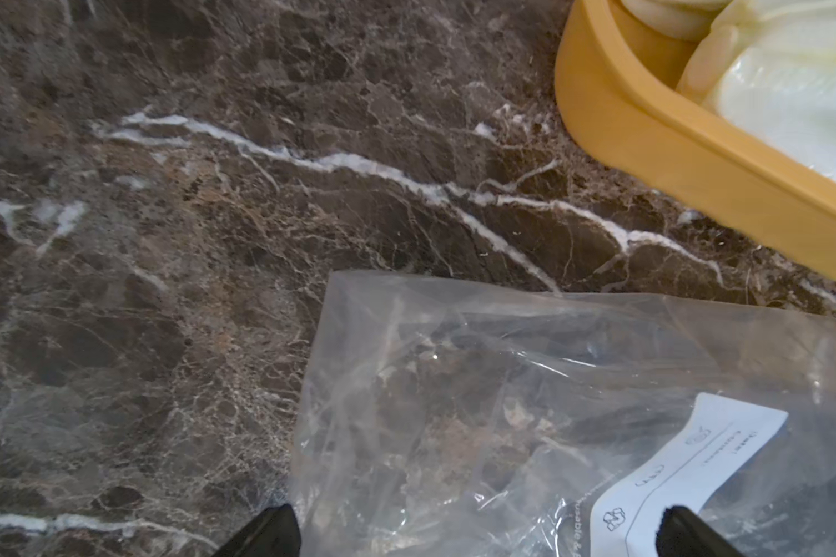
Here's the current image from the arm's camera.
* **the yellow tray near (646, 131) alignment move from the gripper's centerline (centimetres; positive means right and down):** (+6.6, -8.3)
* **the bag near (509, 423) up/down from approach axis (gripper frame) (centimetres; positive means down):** +3.9
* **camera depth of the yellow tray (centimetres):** 14.2
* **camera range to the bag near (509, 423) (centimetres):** 18.4
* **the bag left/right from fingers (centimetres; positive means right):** +1.8
